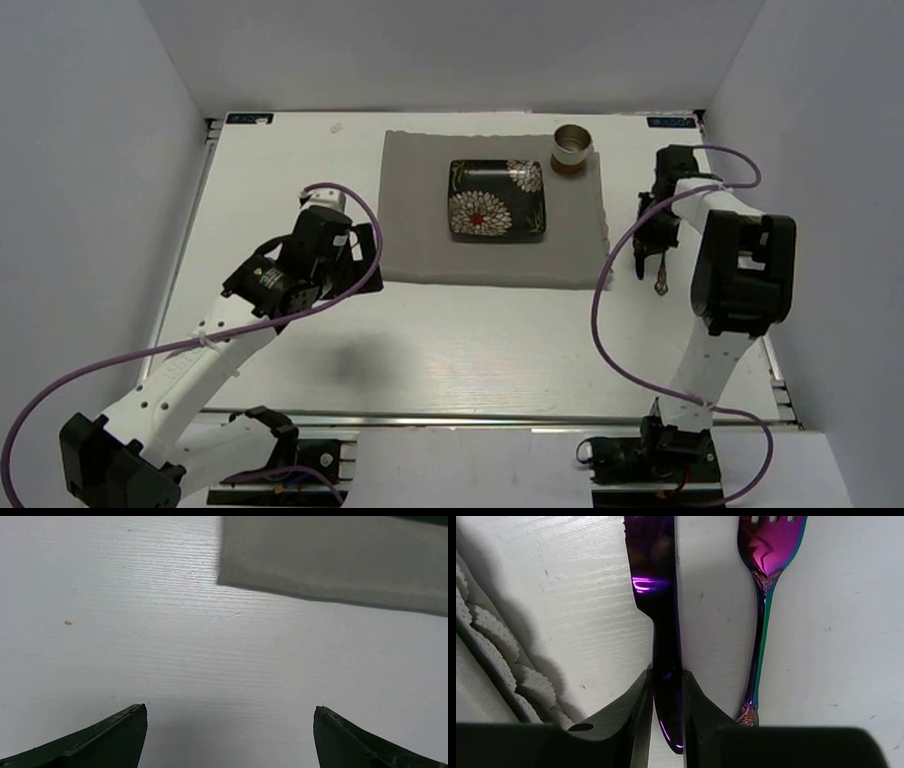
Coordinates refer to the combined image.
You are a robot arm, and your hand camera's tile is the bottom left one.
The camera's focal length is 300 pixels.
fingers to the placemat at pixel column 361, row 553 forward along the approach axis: 21 cm
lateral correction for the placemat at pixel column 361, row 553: right
